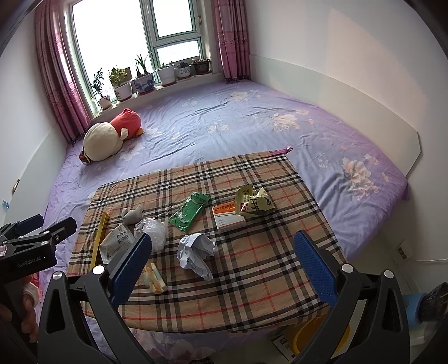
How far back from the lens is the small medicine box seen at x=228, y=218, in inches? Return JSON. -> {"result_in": 11.7}
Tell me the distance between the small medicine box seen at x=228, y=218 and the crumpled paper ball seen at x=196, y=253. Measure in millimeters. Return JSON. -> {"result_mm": 88}
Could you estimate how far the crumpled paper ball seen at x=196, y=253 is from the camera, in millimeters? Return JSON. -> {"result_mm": 235}
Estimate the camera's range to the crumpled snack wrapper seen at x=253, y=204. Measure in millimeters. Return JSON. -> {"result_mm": 280}
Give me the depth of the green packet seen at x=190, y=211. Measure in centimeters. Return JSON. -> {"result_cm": 32.6}
